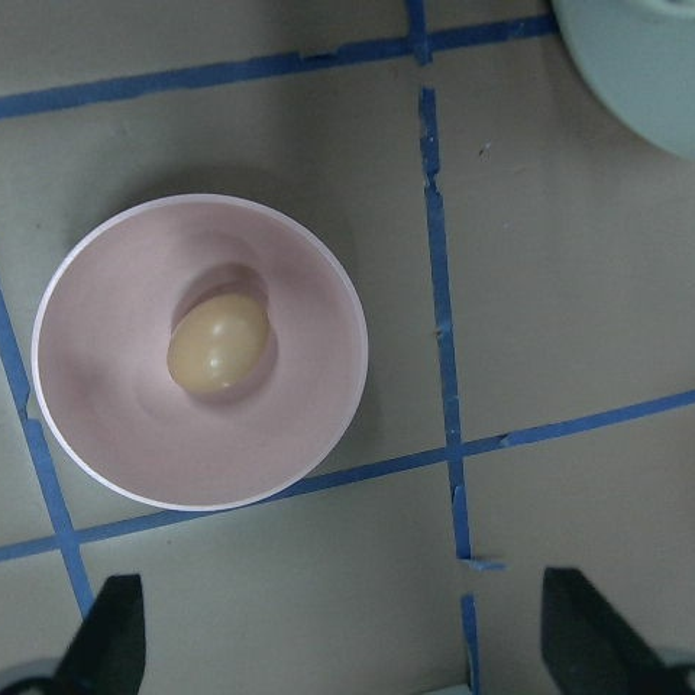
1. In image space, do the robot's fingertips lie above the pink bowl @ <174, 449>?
no
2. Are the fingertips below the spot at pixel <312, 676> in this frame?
no
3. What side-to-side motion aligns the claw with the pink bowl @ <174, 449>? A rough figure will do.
7 centimetres to the left
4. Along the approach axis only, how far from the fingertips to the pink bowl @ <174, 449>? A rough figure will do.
19 centimetres
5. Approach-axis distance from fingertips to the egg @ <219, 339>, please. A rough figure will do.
17 centimetres
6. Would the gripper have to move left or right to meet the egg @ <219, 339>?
left
